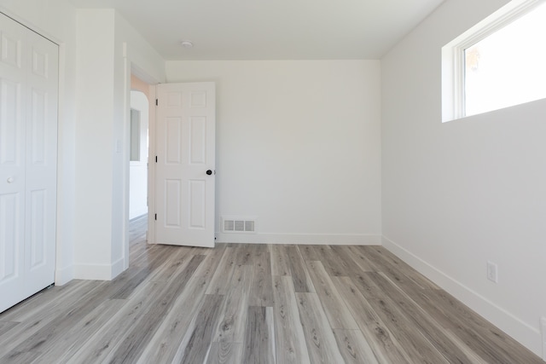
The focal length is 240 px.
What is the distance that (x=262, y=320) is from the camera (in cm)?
160

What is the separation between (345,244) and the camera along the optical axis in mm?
3270

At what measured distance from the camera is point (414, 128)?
8.31 feet

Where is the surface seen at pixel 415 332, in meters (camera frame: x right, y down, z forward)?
(0.89, 0.94, 1.49)

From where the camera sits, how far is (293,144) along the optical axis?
330 centimetres

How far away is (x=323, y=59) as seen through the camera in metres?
3.22

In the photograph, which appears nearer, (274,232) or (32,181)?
(32,181)

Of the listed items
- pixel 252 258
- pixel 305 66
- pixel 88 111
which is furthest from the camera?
pixel 305 66

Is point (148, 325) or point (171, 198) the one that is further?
point (171, 198)

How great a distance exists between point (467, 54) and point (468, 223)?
143cm

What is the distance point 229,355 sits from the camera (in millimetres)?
1295

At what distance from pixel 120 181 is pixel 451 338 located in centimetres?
287

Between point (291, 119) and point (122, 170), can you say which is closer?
point (122, 170)

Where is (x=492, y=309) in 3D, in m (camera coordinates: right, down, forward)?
(1.48, 0.85, 1.61)

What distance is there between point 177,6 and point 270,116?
5.10ft

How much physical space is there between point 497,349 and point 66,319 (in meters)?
2.67

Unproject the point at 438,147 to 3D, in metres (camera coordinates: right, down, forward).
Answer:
(1.50, -0.31, 2.18)

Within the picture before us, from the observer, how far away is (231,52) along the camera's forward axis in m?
3.05

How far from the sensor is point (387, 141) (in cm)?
308

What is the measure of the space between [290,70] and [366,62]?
1.04m

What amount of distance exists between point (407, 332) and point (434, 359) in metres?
0.21

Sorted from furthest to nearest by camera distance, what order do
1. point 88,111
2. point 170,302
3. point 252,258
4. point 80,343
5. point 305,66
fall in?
point 305,66, point 252,258, point 88,111, point 170,302, point 80,343

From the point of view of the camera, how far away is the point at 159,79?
310 centimetres
